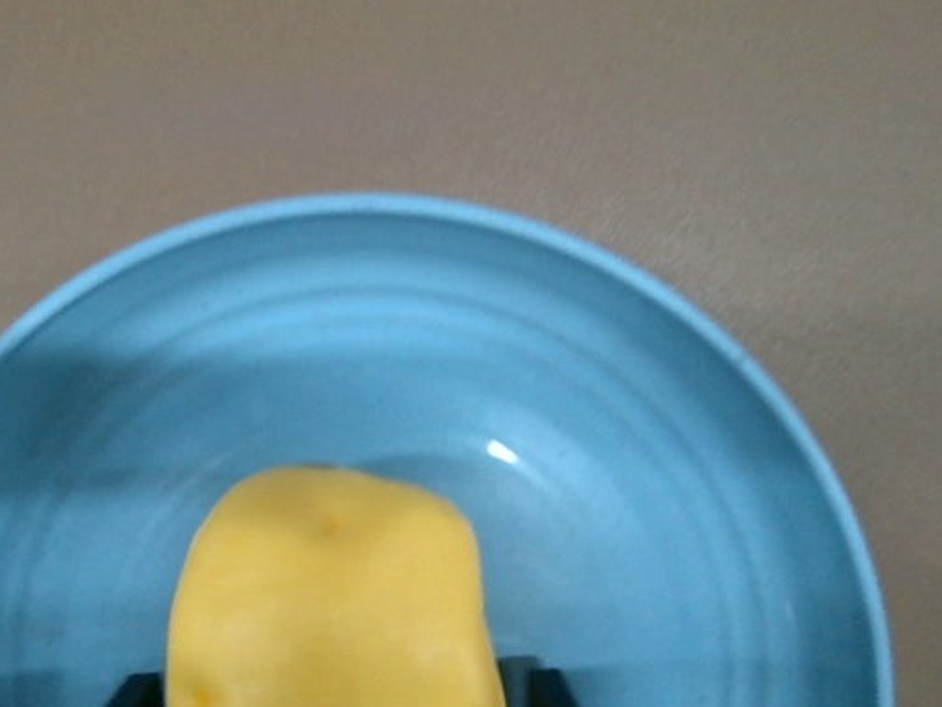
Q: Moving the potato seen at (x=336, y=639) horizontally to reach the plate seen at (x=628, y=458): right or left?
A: right
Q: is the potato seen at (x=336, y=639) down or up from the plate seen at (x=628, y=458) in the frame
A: down
